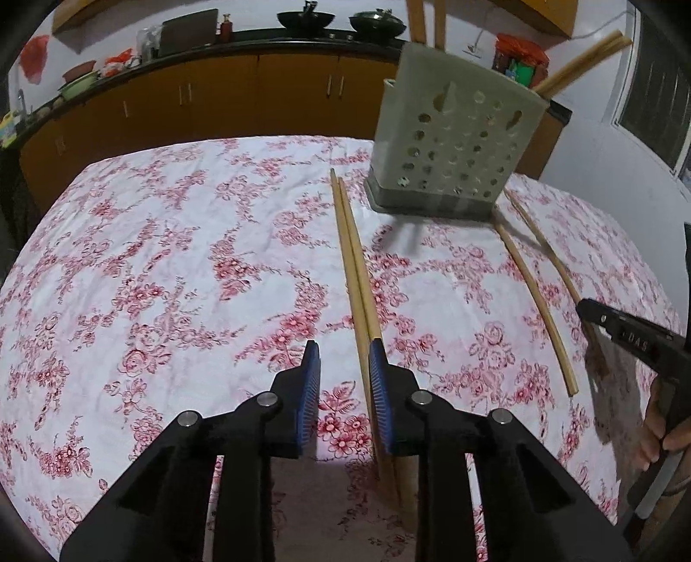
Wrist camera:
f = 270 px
1. How much distance separates the camera from the point at [336, 241]? No need to be exact.
19cm
2. How far off is the point at [368, 88] from whoever took this picture? No need to be exact.
106cm
3. Determine whether the point at [360, 319] is located at a distance greater than 30cm from the camera.
no
4. What distance separates the point at [296, 205] from the camera? No need to be exact.
21cm
5. Let me check the distance from the point at [368, 88] to the point at [336, 241]. No need to be exact.
127cm
6. What depth would a depth sensor at the camera report for the point at [353, 127]? No need to be exact.
122cm
